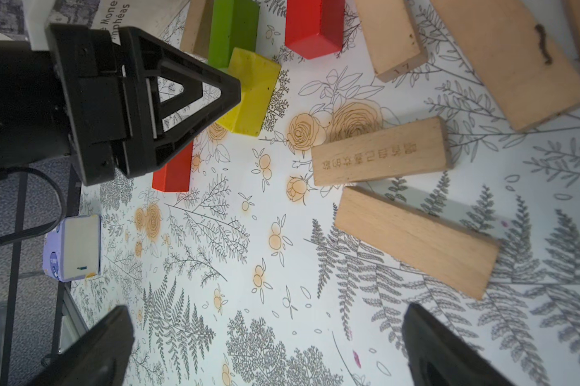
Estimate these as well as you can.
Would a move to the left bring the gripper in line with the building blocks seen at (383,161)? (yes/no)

no

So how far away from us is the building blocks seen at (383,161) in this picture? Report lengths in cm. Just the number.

15.2

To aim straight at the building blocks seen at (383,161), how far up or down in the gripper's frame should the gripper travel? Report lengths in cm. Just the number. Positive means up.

2.0

